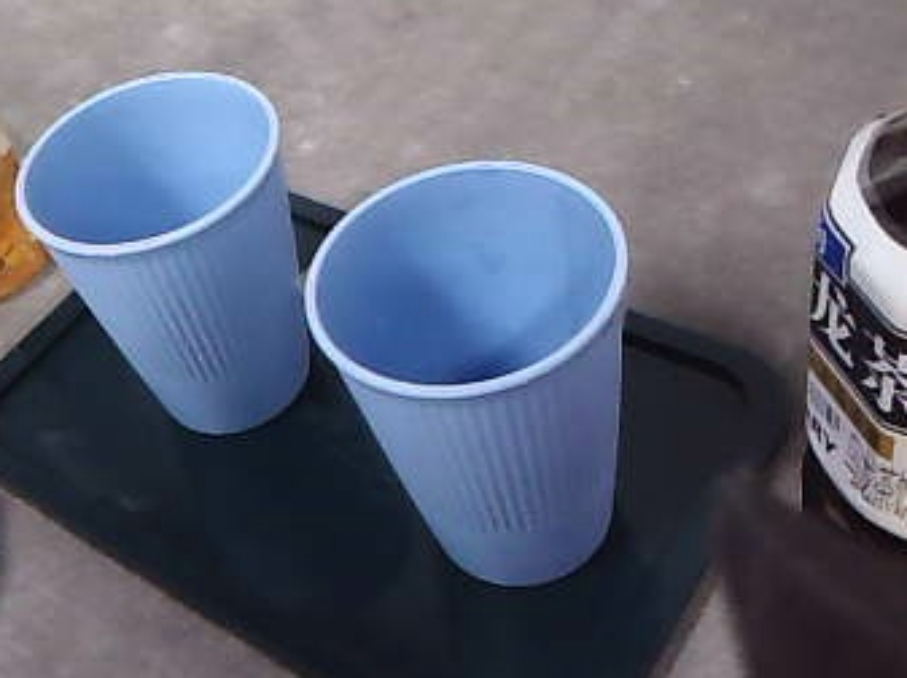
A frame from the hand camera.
the blue cup at pixel x=152, y=189 how wide
Answer in a sentence.
It's about 2.7 inches across.

Report the depth value at the blue cup at pixel x=152, y=189. Answer in a sentence.
The depth is 15.8 inches.

How much distance lies between the blue cup at pixel x=152, y=189 and the tray at pixel x=283, y=528, point to point? Tell me briefly.
About 4.7 inches, straight-line.

